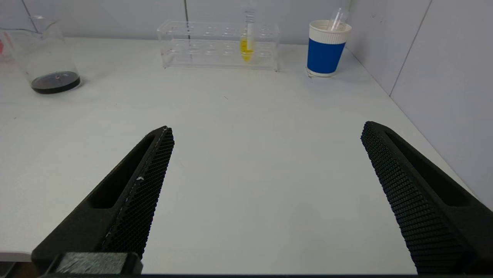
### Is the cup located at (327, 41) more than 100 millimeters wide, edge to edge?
No

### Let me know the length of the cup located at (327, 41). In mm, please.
90

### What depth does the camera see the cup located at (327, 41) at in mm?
451

